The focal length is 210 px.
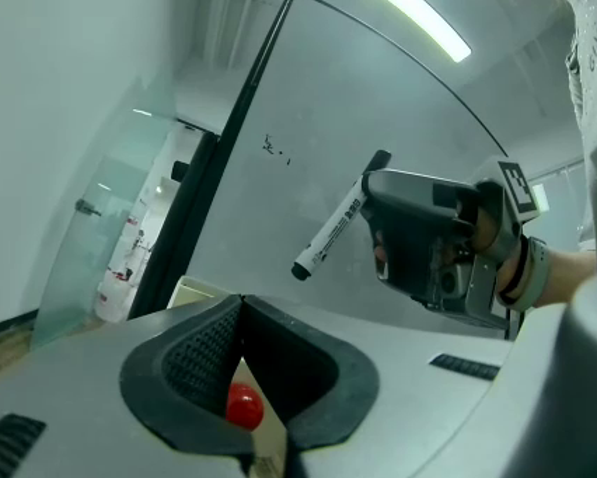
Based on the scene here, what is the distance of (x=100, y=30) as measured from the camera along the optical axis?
0.520m

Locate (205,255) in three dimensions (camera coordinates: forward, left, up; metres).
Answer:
(0.225, 0.103, -0.022)

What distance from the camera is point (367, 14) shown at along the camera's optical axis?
0.497 meters

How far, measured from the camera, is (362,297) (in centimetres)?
32.1

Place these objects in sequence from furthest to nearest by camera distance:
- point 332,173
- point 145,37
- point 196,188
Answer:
point 145,37 → point 332,173 → point 196,188

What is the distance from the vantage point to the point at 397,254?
0.202 meters

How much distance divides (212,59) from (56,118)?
7.312ft

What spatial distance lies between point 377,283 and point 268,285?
177 millimetres

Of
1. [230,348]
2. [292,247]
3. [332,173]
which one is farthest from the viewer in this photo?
[332,173]

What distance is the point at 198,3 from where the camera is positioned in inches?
51.84

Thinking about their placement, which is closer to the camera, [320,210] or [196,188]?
[196,188]

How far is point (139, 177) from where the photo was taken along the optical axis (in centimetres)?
174.4

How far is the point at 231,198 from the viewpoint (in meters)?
0.244

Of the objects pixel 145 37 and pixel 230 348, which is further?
pixel 145 37

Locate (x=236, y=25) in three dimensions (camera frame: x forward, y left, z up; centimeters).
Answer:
(165.7, 58.6, 251.8)

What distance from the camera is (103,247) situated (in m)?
1.461

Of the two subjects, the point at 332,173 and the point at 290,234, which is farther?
the point at 332,173

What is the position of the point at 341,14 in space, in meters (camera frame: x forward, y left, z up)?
(0.425, -0.176, 0.634)

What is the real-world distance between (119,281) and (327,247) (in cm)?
236.0

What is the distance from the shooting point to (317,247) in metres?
0.167

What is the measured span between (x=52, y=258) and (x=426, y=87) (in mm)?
2265

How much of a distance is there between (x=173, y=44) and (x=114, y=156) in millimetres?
1444

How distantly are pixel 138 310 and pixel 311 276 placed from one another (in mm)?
209
